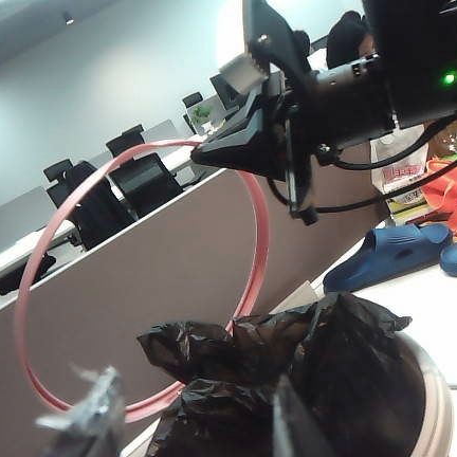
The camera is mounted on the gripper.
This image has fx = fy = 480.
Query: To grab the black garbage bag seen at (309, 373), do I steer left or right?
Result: That's right.
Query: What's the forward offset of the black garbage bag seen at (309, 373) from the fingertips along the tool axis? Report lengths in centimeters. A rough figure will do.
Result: The black garbage bag seen at (309, 373): 14 centimeters.
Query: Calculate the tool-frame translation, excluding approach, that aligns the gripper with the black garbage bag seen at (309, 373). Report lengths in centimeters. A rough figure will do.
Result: Go 5 centimeters to the right and 15 centimeters down.
